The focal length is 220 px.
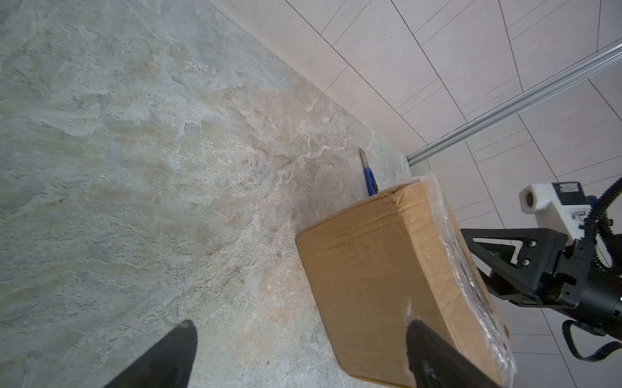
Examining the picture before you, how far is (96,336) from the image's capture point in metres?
0.15

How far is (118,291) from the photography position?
0.560 ft

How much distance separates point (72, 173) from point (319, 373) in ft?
1.02

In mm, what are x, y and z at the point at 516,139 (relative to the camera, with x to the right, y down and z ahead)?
(622, -183, 624)

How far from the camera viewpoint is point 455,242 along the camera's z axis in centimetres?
22.8

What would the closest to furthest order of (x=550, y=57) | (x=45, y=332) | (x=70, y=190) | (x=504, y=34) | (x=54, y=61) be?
(x=45, y=332), (x=70, y=190), (x=54, y=61), (x=504, y=34), (x=550, y=57)

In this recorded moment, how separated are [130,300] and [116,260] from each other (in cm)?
3.2

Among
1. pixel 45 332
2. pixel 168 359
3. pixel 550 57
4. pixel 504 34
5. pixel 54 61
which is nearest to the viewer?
pixel 168 359

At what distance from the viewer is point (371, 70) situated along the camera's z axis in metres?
0.53

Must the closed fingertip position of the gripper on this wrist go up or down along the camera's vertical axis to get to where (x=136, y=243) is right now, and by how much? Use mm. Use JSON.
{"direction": "up", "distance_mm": 21}

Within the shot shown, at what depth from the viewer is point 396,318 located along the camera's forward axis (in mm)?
219

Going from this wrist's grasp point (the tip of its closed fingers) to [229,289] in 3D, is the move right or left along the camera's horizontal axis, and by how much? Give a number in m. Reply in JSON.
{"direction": "left", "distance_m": 0.073}

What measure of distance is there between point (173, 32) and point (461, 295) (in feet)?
1.49

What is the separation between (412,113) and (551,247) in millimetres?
532

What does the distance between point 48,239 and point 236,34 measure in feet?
1.27

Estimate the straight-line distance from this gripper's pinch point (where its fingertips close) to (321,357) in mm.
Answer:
218

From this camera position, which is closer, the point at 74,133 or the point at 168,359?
the point at 168,359

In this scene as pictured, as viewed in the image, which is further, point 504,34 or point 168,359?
point 504,34

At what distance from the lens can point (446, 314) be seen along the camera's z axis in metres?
0.19

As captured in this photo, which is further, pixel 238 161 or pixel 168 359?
pixel 238 161

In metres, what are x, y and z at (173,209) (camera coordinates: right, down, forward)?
(-0.128, 0.002, 0.218)

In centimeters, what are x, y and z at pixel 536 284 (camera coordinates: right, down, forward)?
(23.8, 7.2, 21.8)

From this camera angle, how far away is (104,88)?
0.21 metres

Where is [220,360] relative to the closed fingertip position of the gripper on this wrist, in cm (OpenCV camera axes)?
(-7.3, 8.1, 10.5)

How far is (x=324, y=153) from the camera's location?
17.20 inches

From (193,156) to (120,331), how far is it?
0.549ft

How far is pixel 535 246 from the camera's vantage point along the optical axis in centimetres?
23.1
